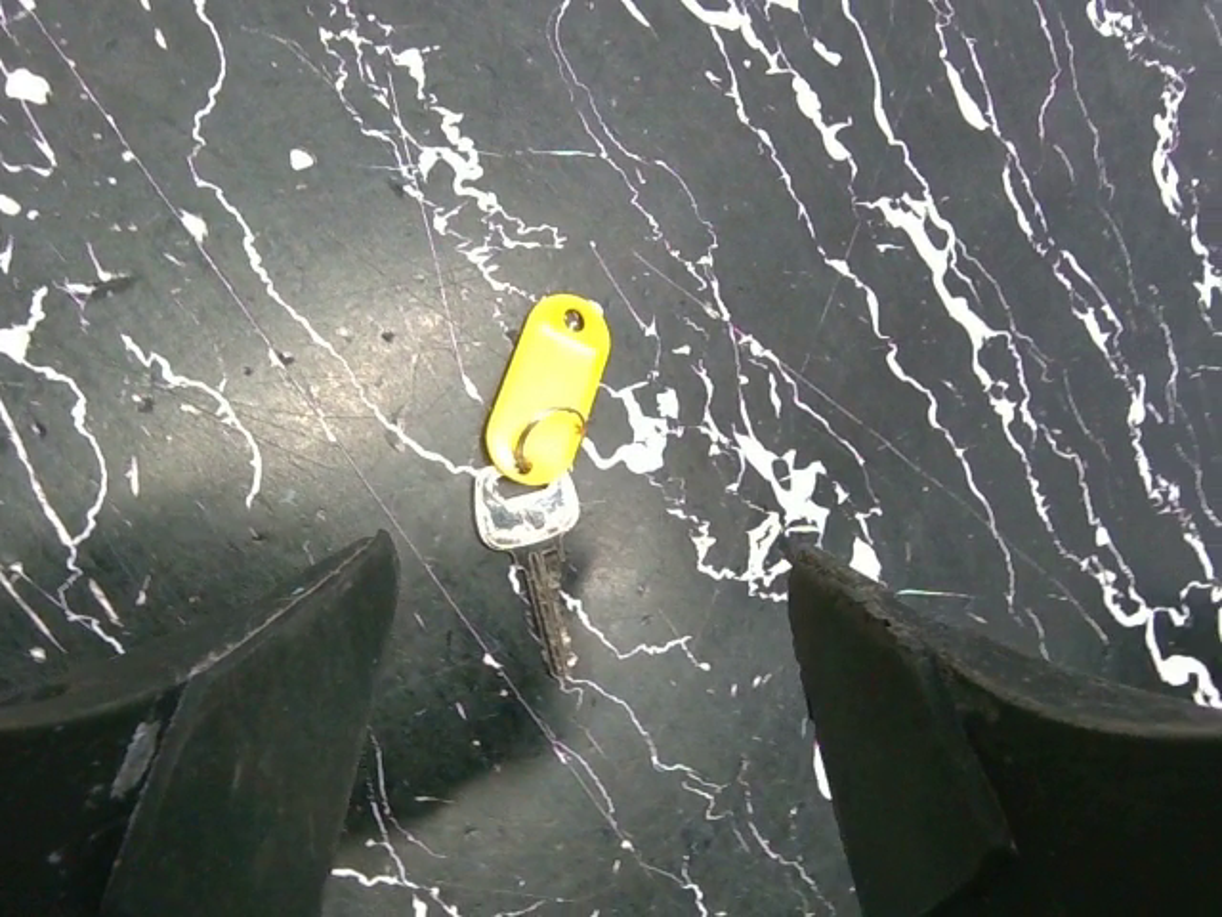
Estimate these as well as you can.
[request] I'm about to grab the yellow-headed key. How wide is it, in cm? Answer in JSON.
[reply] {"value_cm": 2.2}
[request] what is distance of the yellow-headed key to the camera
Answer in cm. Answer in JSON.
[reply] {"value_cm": 17.8}
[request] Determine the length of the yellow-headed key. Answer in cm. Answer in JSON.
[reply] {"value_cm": 4.7}
